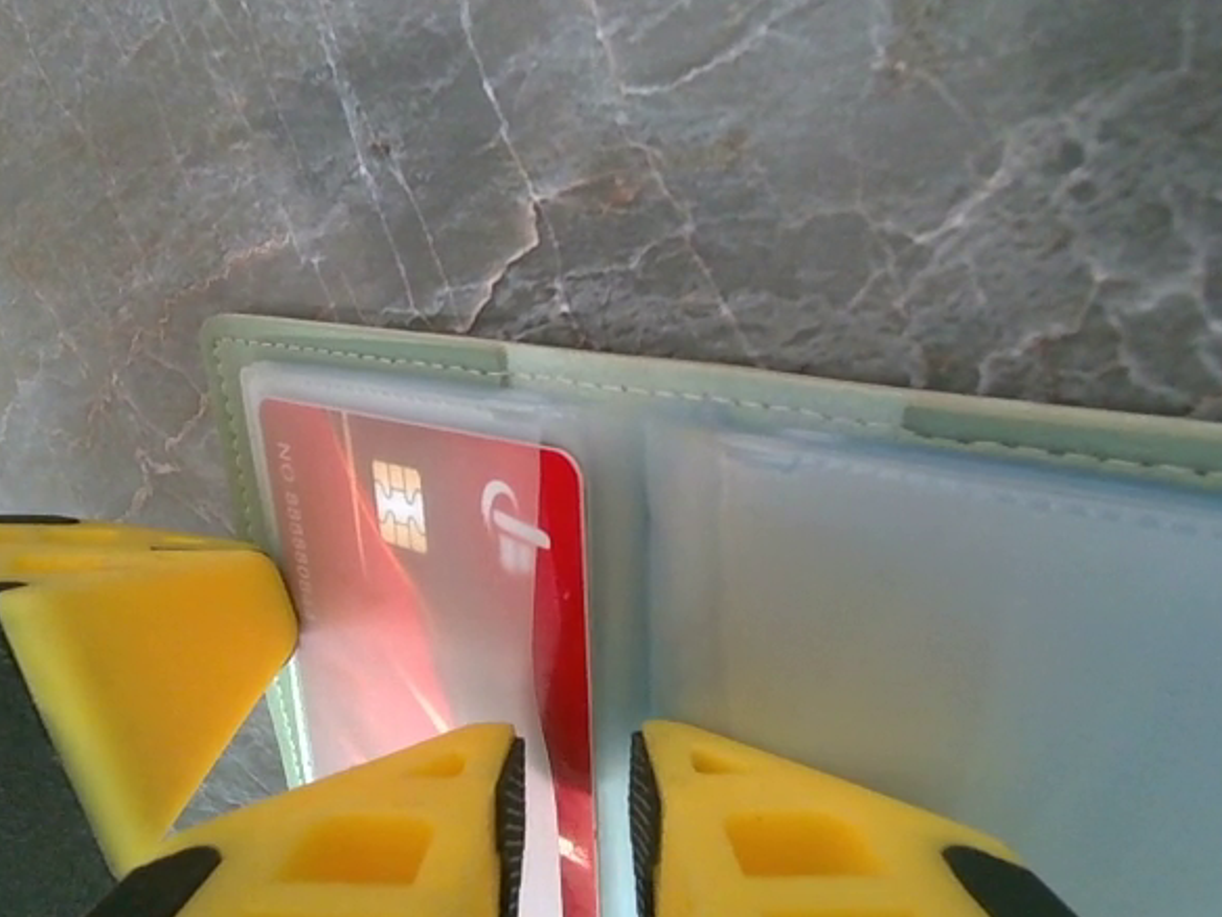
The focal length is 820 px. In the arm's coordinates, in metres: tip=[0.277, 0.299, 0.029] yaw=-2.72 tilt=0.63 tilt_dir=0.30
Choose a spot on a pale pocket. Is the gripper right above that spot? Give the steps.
Pale pocket: at (944, 647)
Spot straight below the gripper: (587, 748)
Error right in the picture ~ 0.034 m
Error up in the picture ~ 0.024 m
Picture right, in the arm's axes = (cos(yaw), sin(yaw)) = (cos(-2.72), sin(-2.72)) = (-0.912, -0.409)
Picture up, in the arm's axes = (-sin(yaw), cos(yaw)) = (0.409, -0.912)
Move = error right * picture right + error up * picture up = 0.034 * (-0.912, -0.409) + 0.024 * (0.409, -0.912) = (-0.021, -0.036) m
Goal = tip + move = (0.277, 0.299) + (-0.021, -0.036) = (0.256, 0.263) m
Distance to move = sqrt((-0.021)**2 + (-0.036)**2) = 0.042 m
Lined up (within 0.02 m)? 0.042 >= 0.02, so no
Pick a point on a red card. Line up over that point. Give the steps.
Red card: at (440, 583)
Spot straight below the gripper: (587, 748)
Error right in the picture ~ -0.022 m
Error up in the picture ~ 0.014 m
Picture right, in the arm's axes = (cos(yaw), sin(yaw)) = (cos(-2.72), sin(-2.72)) = (-0.912, -0.409)
Picture up, in the arm's axes = (-sin(yaw), cos(yaw)) = (0.409, -0.912)
Move = error right * picture right + error up * picture up = -0.022 * (-0.912, -0.409) + 0.014 * (0.409, -0.912) = (0.026, -0.004) m
Goal = tip + move = (0.277, 0.299) + (0.026, -0.004) = (0.303, 0.295) m
Distance to move = sqrt(0.026**2 + (-0.004)**2) = 0.026 m
Lined up before moving (within 0.02 m)? 0.026 >= 0.02, so no
